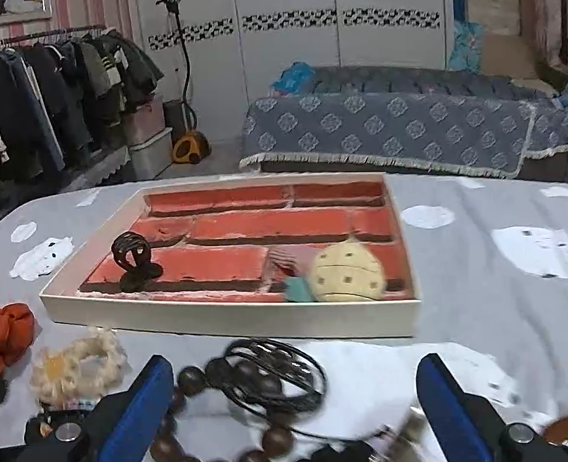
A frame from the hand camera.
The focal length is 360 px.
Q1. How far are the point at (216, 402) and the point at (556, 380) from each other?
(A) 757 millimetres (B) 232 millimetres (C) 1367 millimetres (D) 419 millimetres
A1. B

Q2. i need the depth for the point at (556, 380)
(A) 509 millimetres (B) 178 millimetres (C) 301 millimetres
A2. B

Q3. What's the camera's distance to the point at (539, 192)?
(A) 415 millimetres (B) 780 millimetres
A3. A

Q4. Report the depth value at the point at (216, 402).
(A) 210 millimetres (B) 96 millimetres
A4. A

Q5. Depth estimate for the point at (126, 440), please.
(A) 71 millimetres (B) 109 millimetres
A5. A

